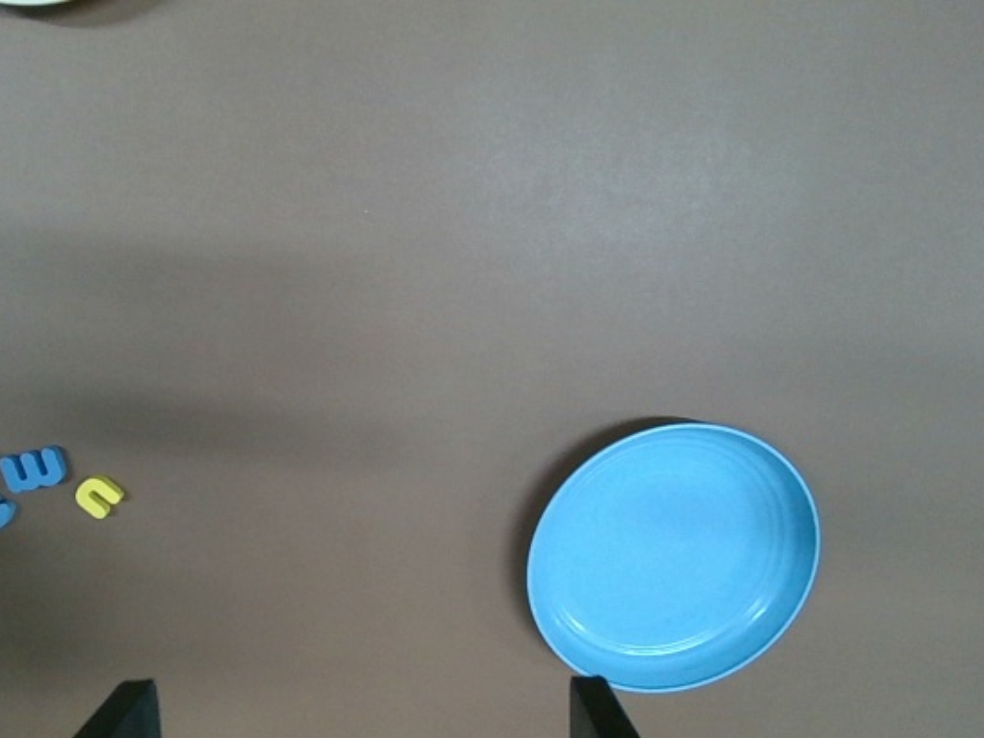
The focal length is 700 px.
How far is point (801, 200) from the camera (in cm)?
41.9
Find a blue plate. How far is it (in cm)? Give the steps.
Location: (673, 557)
Opposite edges: (537, 625), (808, 490)
Apparent span = sqrt((808 - 537)^2 + (625 - 490)^2) = 303 px
Physical span: about 19.7 cm
Distance from the camera = focal length * physical span / apparent span = 700 * 19.7 / 303 = 45.5 cm
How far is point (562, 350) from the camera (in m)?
0.439
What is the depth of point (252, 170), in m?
0.400
